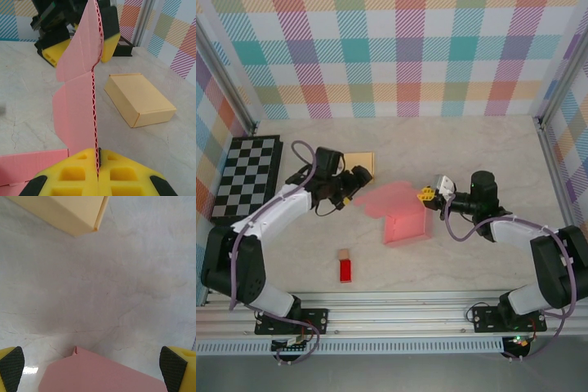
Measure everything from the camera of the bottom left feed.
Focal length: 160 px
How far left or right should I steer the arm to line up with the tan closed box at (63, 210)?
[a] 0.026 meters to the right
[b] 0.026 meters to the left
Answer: b
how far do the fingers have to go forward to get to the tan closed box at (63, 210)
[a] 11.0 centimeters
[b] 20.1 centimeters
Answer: a
